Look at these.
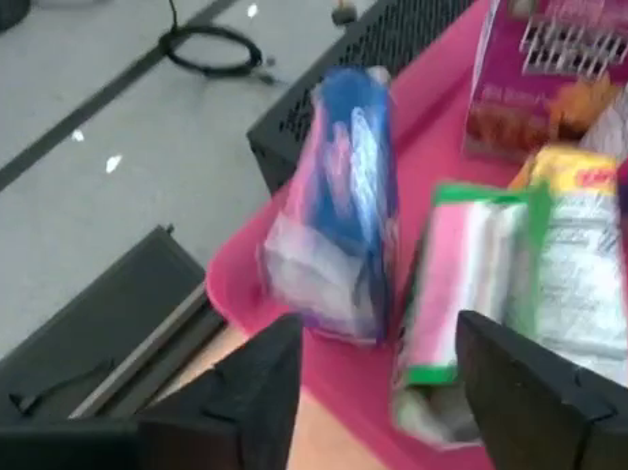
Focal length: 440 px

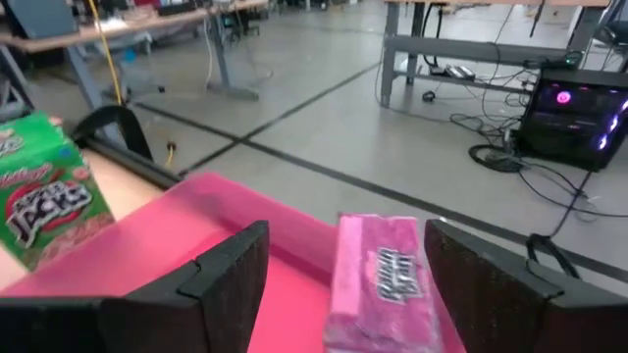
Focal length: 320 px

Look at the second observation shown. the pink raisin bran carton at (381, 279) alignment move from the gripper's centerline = right: 0.016 m and down: 0.028 m
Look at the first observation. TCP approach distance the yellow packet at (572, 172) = 0.089 m
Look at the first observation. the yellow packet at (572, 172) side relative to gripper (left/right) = right
